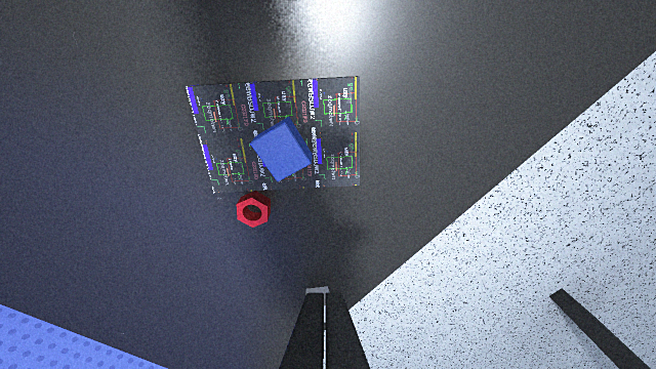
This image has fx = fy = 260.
Input: Measure the block at x=282, y=149 to the nut at x=251, y=215, straight line. (in cm)
Output: 12.7
Input: Which lies at the greater depth: the nut at x=251, y=215 or the block at x=282, y=149?
Output: nut
Input: Say the depth of the book at x=262, y=109. (in cm)
Output: 27.3
Input: Measured from the camera, is the surface at x=556, y=192 farther than the surface at x=505, y=133? Return a boolean.
Output: true
Input: Is distance camera to the surface at x=346, y=78 smaller than 51 cm? Return a boolean.
Output: true
Input: the depth at the surface at x=218, y=53? (in cm)
Output: 26.9
